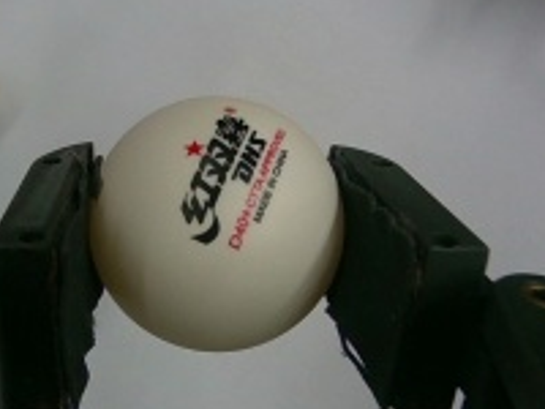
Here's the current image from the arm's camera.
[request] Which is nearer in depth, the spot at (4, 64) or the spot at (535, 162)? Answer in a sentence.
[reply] The spot at (4, 64) is in front.
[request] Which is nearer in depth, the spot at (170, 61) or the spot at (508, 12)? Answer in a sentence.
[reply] The spot at (170, 61) is in front.
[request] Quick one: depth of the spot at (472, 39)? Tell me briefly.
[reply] Roughly 35.3 centimetres from the viewpoint.
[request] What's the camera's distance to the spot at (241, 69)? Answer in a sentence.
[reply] I'd estimate 31.7 centimetres.
